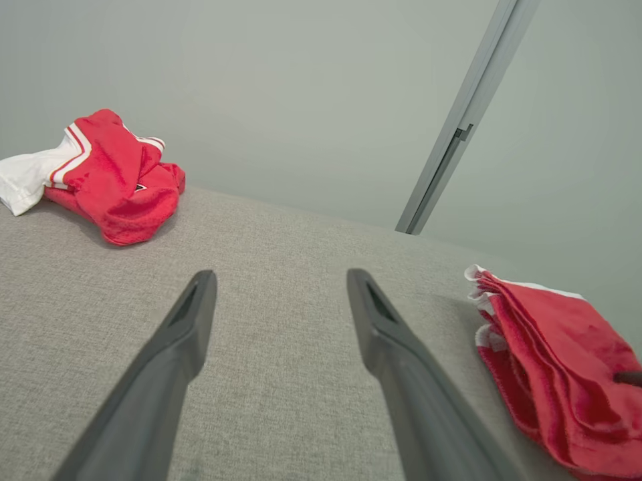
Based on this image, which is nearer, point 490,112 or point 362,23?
point 362,23

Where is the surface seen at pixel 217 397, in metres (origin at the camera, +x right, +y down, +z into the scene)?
(-0.058, 0.089, 0.184)

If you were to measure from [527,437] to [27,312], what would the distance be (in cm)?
32.9

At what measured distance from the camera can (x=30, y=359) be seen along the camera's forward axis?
0.554ft

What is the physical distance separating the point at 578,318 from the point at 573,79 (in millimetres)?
581

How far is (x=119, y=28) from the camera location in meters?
0.538

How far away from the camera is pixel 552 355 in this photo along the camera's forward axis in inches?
8.41

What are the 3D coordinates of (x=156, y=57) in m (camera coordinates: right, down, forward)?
(-0.300, -0.335, 0.569)

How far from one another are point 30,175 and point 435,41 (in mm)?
643

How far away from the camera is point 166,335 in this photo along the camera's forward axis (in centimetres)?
7.5

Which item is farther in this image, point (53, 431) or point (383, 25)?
point (383, 25)

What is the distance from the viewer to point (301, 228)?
388 mm

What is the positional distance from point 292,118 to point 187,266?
0.464 metres

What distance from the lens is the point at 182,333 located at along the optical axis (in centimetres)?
7.5

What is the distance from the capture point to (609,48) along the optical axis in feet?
2.040

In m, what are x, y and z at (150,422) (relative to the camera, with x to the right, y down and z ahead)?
(-0.031, 0.034, 0.058)

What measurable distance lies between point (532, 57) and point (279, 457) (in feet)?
2.511

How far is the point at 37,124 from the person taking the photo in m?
0.609

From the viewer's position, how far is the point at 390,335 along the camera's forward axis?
79 mm

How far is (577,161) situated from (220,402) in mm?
848

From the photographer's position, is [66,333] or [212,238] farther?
[212,238]

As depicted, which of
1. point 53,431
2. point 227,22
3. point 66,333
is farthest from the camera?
point 227,22

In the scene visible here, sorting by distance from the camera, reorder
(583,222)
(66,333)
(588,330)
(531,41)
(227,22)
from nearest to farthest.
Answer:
(66,333) < (588,330) < (227,22) < (531,41) < (583,222)
